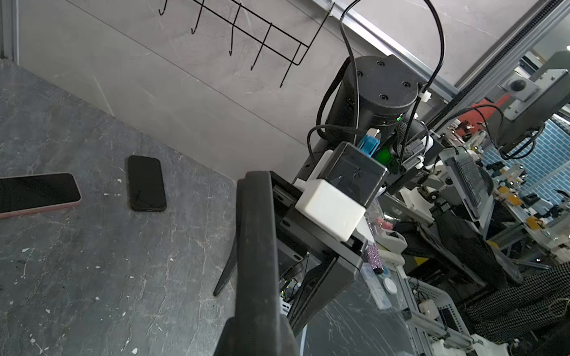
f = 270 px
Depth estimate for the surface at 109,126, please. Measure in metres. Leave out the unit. 0.642
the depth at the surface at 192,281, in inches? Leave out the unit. 19.8
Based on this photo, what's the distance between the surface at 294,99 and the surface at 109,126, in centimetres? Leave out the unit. 48.0
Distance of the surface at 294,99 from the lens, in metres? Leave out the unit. 0.709
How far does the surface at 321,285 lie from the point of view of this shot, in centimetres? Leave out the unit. 19.0
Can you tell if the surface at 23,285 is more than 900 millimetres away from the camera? no
